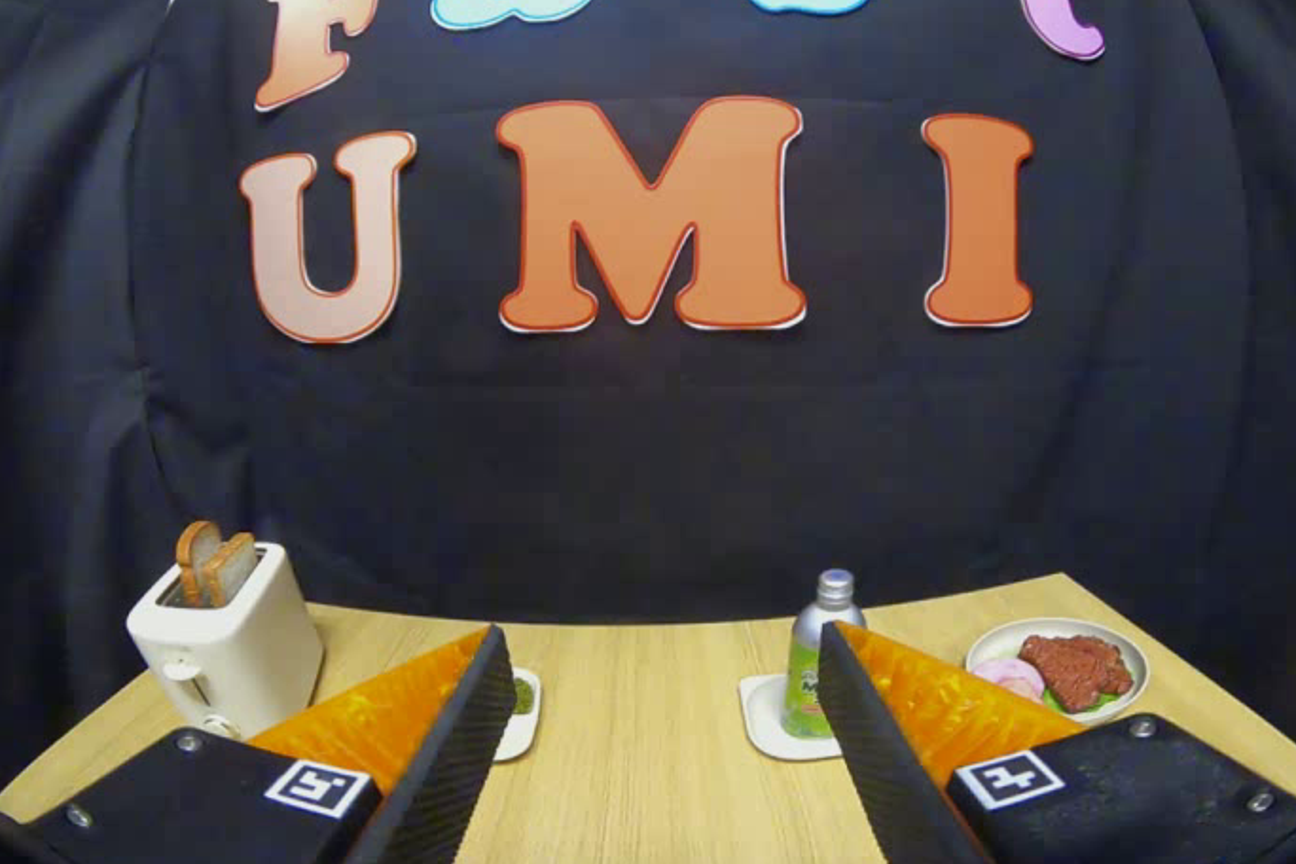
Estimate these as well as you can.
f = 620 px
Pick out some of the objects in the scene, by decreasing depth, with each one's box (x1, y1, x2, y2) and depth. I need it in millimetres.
- orange letter: [239, 131, 417, 343], 708 mm
- orange letter: [923, 114, 1033, 326], 702 mm
- orange letter: [496, 97, 805, 333], 687 mm
- brown meat: [1019, 637, 1133, 712], 456 mm
- green bottle: [781, 568, 866, 739], 452 mm
- bread slice: [176, 519, 222, 606], 443 mm
- bread slice: [199, 532, 258, 608], 442 mm
- white toaster: [127, 540, 324, 739], 373 mm

